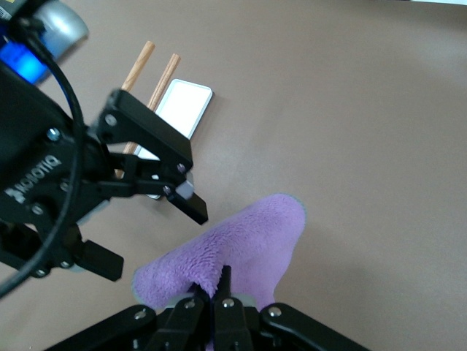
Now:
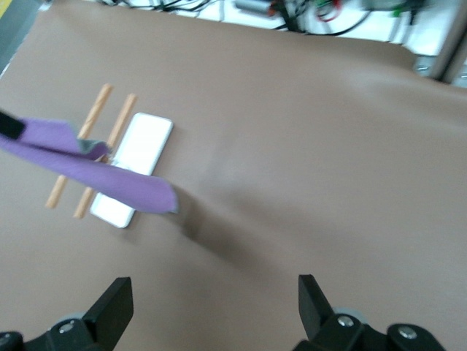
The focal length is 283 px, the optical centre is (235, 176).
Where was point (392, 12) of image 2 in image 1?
out of view
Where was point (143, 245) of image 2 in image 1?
[176, 219]
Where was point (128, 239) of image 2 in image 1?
[160, 211]
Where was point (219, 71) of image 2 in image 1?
[267, 37]
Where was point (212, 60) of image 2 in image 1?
[260, 25]
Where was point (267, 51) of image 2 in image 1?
[324, 17]
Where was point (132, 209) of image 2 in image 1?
hidden
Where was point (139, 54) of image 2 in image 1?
[177, 17]
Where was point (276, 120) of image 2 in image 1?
[331, 92]
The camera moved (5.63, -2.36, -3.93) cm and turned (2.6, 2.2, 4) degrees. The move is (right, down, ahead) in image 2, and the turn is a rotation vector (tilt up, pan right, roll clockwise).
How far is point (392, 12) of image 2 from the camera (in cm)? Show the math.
Match in image 1: out of view, so can't triangulate
Estimated depth ≈ 50.5 cm
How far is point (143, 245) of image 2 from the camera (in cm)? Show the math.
Match in image 1: (176, 219)
Lens distortion: small
With the camera's turn undone = (176, 219) rotated by (-2.6, -2.2, -4) degrees = (168, 237)
Disparity in x = 168 - 143 = 25 px
Pixels from centre = 168 - 235 = -67 px
Depth = (focal length * move right - pixels from centre * move ahead) / disparity = (283 * 5.63 - (-67) * (-3.93)) / 25 = (1593.29 - 263.31) / 25 = 1329.98 / 25 = 53.2 cm
